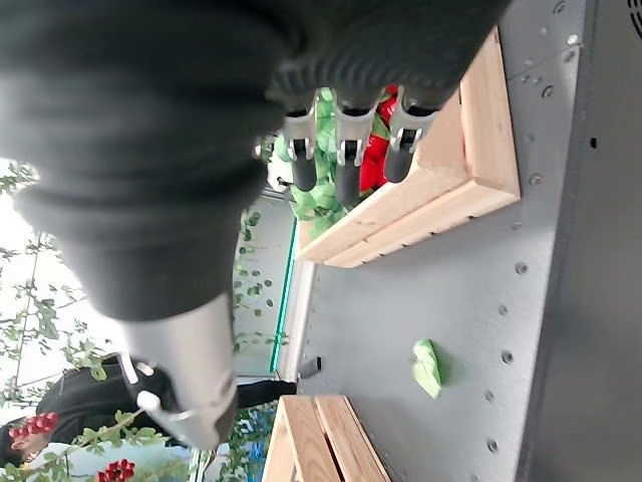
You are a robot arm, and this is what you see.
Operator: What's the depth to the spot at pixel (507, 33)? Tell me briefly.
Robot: Depth: 387 millimetres.
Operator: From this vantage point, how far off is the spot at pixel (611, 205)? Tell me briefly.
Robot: Estimated at 306 millimetres.
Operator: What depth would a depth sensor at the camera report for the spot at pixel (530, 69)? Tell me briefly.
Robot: I'd estimate 346 millimetres.
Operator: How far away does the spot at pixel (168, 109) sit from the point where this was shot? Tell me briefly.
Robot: About 49 millimetres from the camera.
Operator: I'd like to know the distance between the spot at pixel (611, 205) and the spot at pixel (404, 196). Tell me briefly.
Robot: About 194 millimetres apart.
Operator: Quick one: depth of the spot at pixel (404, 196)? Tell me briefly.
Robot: I'd estimate 346 millimetres.
